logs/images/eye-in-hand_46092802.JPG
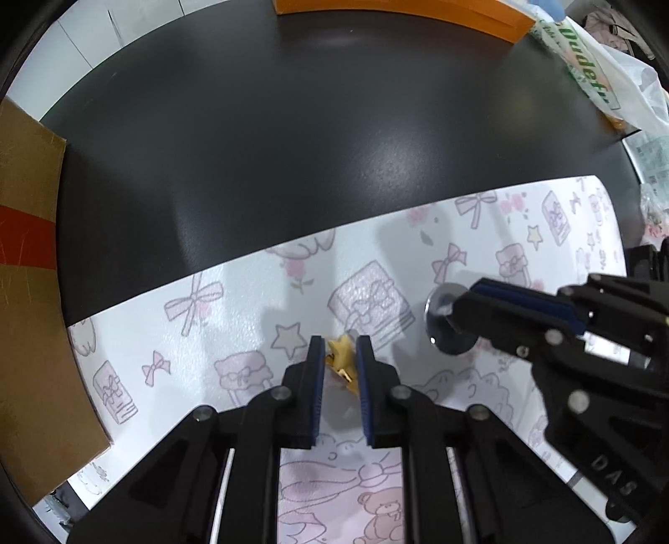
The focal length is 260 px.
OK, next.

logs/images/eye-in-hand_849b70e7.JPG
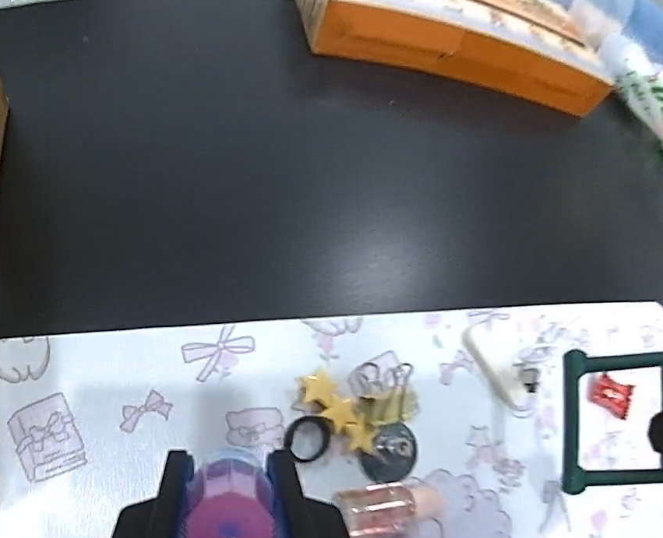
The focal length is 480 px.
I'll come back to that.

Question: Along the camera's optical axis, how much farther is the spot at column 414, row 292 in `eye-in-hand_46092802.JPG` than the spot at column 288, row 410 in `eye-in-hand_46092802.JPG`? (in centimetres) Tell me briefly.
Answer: Around 6.8cm, I think.

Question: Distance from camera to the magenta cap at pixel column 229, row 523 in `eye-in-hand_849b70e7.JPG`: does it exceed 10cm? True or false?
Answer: false

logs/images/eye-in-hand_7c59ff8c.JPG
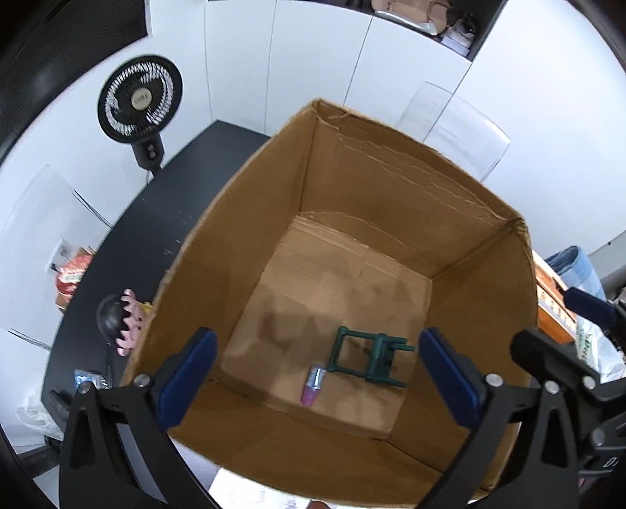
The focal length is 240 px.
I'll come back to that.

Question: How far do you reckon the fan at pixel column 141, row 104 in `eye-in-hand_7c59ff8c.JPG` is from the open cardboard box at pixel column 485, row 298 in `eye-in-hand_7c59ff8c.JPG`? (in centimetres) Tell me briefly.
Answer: Just about 74.2cm.

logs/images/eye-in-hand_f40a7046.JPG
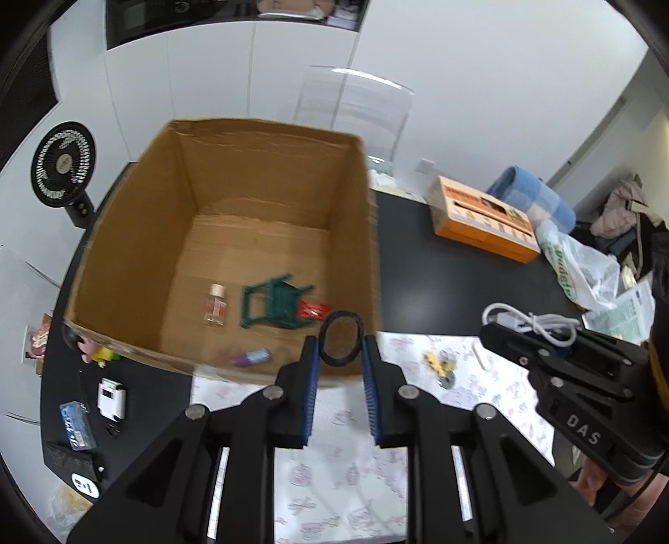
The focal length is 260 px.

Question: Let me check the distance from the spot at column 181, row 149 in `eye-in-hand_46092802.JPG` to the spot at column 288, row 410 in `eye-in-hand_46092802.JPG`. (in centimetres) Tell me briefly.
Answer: About 16.6cm apart.

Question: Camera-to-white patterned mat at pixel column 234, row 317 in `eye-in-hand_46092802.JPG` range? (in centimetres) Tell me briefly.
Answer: Looks like 13.1cm.

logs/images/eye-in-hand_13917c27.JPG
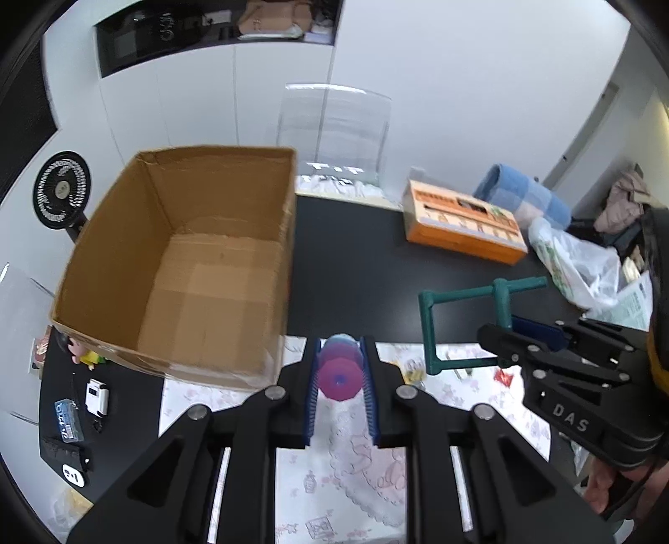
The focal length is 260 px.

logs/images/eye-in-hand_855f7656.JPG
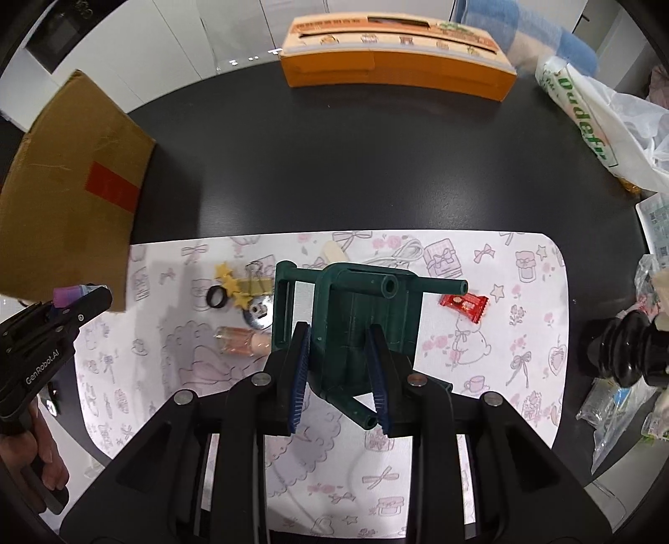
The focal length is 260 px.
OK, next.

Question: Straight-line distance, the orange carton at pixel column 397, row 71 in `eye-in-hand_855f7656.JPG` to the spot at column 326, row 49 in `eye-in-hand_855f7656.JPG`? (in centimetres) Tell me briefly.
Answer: About 10.3cm apart.

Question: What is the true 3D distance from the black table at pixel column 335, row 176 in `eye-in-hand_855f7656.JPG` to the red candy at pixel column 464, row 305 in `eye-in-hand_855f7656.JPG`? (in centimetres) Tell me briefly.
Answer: Best guess: 19.6cm.

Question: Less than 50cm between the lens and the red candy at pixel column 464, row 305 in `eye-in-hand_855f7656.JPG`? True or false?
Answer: true

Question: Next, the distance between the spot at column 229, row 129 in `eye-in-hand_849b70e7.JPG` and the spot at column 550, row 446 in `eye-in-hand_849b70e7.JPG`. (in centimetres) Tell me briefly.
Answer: Looks like 32.0cm.

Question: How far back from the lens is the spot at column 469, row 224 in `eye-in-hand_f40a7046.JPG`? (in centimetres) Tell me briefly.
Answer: 51.5cm from the camera.

